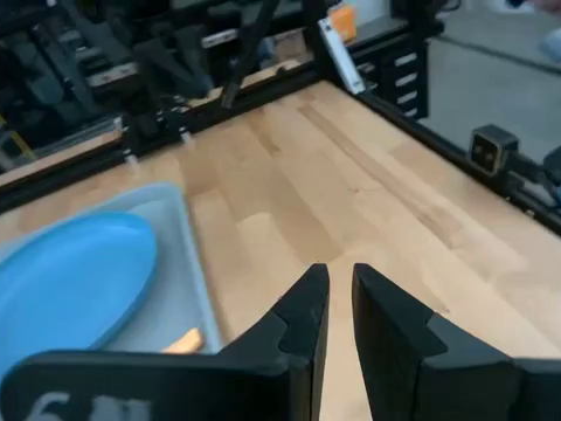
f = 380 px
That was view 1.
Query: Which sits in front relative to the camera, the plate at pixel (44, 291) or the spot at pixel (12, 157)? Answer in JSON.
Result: {"estimate": "plate at pixel (44, 291)"}
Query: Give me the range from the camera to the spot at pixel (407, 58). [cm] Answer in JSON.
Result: {"estimate_cm": 84.0}
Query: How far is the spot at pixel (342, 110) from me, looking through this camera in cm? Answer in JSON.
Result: {"estimate_cm": 68.3}
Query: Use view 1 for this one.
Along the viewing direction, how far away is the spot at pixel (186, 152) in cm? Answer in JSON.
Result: {"estimate_cm": 71.0}
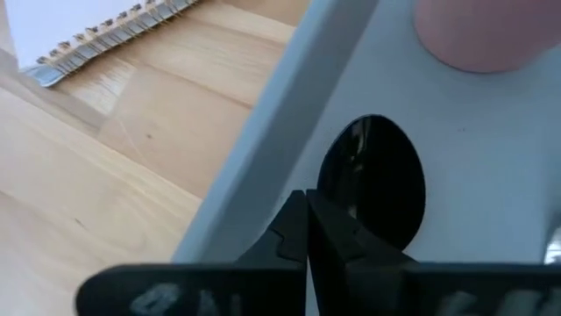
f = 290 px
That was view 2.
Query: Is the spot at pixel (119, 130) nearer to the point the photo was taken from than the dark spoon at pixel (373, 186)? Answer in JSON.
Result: {"estimate": false}
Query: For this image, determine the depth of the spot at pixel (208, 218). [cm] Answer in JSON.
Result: {"estimate_cm": 10.5}
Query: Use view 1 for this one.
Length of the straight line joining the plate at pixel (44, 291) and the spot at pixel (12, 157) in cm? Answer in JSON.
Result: {"estimate_cm": 245.8}
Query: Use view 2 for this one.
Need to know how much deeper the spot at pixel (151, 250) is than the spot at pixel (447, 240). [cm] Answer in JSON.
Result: {"estimate_cm": 2.1}
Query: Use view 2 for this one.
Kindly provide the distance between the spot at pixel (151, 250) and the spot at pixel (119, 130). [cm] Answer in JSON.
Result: {"estimate_cm": 6.2}
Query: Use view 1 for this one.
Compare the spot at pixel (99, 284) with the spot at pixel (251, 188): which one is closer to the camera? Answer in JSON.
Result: {"estimate": "spot at pixel (99, 284)"}
